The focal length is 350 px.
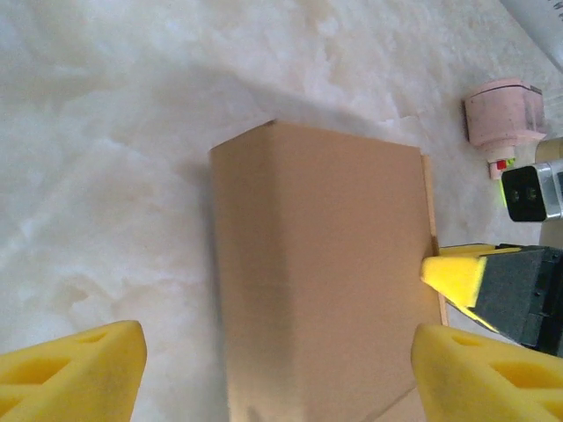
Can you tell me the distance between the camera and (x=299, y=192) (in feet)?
0.54

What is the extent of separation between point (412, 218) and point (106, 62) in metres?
0.20

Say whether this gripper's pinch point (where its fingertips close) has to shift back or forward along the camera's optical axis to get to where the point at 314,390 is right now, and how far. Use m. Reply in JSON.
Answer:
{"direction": "forward", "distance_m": 0.066}

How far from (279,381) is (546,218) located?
0.714ft

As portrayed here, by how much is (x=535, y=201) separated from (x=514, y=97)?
0.532 ft

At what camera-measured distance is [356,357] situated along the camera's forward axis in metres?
0.18

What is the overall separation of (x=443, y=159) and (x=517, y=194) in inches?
4.25

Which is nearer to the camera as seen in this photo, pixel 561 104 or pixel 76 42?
pixel 76 42

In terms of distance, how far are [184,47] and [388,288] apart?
0.617 feet

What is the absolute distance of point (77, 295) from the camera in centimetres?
16.0

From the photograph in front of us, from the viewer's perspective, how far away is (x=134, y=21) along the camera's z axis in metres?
0.19

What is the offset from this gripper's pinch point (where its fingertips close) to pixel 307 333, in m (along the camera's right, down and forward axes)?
(0.014, 0.021, 0.067)

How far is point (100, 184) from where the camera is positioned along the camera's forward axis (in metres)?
0.17

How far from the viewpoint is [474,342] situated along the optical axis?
0.257 ft

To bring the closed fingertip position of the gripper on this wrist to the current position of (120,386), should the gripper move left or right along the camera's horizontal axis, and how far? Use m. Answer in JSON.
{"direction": "left", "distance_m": 0.038}

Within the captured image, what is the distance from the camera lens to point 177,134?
19.6cm

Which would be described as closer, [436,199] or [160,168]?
[160,168]

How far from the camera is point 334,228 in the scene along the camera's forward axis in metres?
0.18

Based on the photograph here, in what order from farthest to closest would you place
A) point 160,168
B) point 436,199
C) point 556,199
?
point 436,199 > point 556,199 > point 160,168

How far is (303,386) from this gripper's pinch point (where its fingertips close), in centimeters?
7.7

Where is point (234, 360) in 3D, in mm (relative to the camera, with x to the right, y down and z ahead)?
(-22, 76, 180)

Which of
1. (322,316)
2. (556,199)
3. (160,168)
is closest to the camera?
(322,316)

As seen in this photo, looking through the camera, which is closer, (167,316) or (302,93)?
(167,316)

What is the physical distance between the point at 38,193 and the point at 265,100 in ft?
0.47

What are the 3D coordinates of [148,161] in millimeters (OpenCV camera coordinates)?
(-68, -28, 185)

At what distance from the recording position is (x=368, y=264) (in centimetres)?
19.6

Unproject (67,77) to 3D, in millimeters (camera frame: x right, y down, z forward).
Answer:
(-101, -66, 166)
